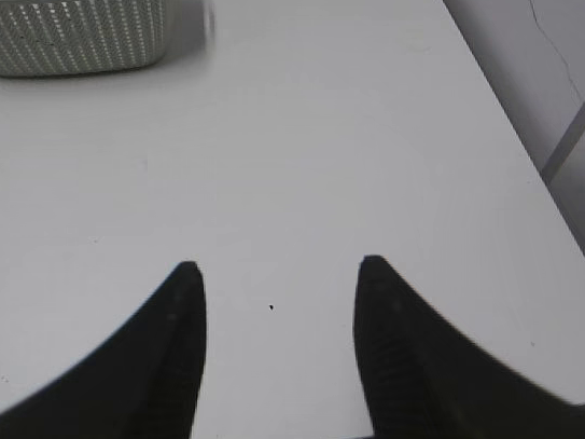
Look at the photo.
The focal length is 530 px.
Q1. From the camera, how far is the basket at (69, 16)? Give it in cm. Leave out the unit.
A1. 44.1

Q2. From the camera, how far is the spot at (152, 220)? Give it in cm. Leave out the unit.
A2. 40.8

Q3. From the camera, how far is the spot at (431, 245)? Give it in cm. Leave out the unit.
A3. 39.7

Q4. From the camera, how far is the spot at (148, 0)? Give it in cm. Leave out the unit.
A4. 45.1

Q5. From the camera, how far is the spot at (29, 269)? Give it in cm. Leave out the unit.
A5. 38.3

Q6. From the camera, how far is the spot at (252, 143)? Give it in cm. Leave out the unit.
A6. 45.4

